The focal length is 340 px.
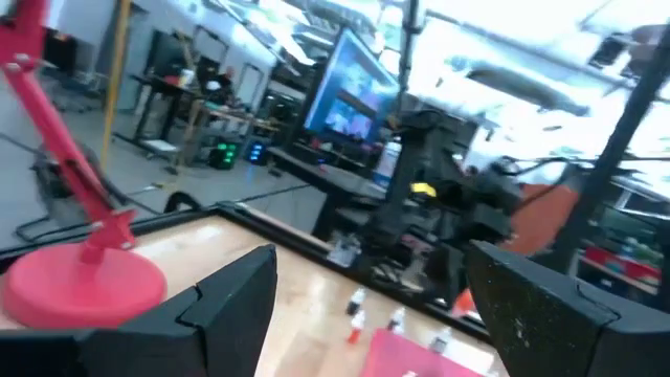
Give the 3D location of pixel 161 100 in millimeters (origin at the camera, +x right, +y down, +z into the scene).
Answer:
(-2083, -1094, 3988)

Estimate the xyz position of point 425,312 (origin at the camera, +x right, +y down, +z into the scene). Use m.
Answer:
(0.202, 0.276, 0.777)

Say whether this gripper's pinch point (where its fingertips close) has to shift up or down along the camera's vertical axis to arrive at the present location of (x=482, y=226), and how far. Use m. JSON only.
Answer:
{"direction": "down", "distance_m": 0.028}

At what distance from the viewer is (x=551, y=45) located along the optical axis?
414.5 centimetres

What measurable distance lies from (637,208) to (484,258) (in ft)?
18.11

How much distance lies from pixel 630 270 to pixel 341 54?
3.87m

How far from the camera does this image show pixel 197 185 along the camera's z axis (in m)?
3.61

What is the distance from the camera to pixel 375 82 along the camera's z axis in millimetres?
1609

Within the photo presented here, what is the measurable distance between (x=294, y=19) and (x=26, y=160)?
12.021 feet

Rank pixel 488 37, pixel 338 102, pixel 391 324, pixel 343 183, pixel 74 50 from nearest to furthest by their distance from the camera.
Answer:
pixel 391 324 → pixel 343 183 → pixel 338 102 → pixel 488 37 → pixel 74 50

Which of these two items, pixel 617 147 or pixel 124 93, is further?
pixel 124 93

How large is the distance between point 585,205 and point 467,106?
14.223 ft

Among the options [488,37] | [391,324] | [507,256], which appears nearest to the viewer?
[507,256]

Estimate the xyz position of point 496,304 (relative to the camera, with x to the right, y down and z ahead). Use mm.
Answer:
(41, 29, 88)

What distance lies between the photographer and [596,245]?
374.3 centimetres

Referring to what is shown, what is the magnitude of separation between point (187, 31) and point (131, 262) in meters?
5.20

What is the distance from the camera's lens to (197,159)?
437.0cm

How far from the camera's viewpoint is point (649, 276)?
327.6 cm

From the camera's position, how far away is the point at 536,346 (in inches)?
2.90

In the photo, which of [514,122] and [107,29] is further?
[107,29]

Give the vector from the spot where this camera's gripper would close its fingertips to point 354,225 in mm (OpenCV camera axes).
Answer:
(44, 89, 997)

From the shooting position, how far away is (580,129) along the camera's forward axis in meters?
4.31

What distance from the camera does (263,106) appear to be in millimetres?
5083

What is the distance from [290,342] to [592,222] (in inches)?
26.03

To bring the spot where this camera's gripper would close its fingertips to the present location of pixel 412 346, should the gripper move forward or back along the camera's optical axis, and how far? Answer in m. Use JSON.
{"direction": "forward", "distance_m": 0.335}

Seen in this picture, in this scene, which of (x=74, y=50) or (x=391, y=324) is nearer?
(x=391, y=324)

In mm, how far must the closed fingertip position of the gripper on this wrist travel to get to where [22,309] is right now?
382
